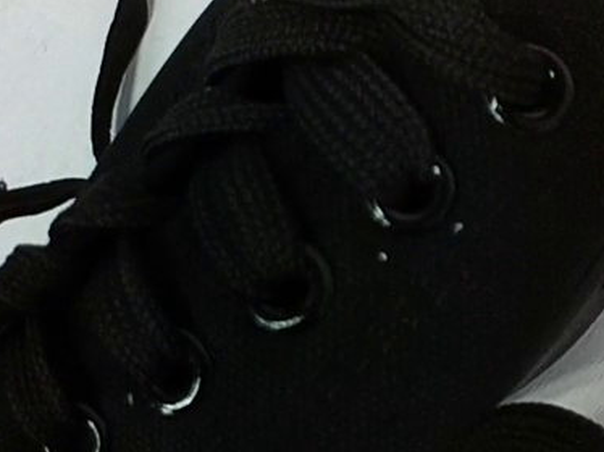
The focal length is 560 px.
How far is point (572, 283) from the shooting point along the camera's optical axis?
0.185 feet

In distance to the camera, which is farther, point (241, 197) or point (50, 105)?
point (50, 105)

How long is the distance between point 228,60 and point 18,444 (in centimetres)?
5.5

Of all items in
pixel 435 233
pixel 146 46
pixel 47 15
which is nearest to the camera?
pixel 435 233

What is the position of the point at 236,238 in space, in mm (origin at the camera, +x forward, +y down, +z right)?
(58, 1, -7)

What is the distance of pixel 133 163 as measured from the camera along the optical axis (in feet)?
0.23

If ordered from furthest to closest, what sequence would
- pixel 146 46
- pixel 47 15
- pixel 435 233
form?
pixel 47 15, pixel 146 46, pixel 435 233

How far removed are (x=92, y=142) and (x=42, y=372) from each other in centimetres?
9.5

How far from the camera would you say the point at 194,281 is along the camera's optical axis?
6.1 cm

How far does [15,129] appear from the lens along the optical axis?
0.17m

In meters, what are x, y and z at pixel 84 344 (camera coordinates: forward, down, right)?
(0.062, 0.014, -0.026)

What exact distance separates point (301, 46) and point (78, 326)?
42mm

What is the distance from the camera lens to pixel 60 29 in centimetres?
16.9

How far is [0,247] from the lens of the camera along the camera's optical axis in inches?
6.07

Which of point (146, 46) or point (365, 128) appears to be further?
point (146, 46)

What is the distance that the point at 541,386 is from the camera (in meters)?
0.08

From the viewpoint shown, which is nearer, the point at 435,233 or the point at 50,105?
the point at 435,233

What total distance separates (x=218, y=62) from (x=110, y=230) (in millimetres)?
25

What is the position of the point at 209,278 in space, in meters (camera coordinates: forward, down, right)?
(0.060, 0.006, -0.010)

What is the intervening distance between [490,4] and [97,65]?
12.9 cm

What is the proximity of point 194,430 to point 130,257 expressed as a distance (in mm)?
21

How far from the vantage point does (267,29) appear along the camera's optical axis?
0.07 meters

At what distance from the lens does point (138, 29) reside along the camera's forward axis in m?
0.15
